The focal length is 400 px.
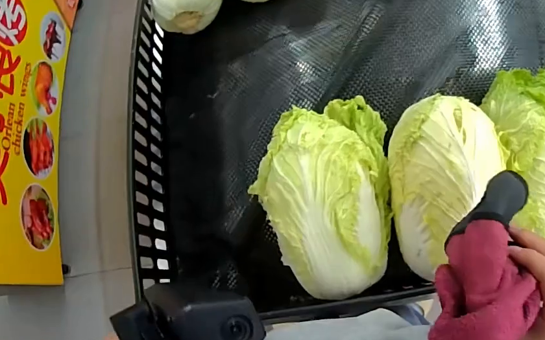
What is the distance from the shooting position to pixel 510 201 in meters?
0.292

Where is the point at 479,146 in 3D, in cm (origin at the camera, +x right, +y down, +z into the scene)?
(22.1, -3.0, 39.0)

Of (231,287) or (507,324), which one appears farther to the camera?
(231,287)

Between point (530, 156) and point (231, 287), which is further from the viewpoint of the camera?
point (231, 287)

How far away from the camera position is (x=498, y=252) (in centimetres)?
24.6

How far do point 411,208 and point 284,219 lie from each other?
0.477ft

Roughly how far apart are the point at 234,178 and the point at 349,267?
228mm

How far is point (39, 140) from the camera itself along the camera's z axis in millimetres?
1274

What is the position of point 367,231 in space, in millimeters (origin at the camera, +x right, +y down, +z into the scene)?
(113, 73, 458)

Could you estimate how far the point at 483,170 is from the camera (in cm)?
38.5

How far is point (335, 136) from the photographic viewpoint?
454 millimetres

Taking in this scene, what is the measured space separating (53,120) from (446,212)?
1.457m

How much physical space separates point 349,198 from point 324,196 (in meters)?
0.031

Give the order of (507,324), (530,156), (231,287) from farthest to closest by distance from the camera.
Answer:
(231,287), (530,156), (507,324)

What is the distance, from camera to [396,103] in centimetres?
52.9

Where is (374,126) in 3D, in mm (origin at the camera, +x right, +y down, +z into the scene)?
(132, -58, 509)

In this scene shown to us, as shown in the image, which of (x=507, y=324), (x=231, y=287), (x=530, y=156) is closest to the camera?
(x=507, y=324)

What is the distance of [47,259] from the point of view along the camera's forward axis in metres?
1.177

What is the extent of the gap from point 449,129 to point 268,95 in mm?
279

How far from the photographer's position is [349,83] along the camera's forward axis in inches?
21.03

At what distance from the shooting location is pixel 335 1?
0.565 m

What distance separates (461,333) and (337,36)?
0.451 m
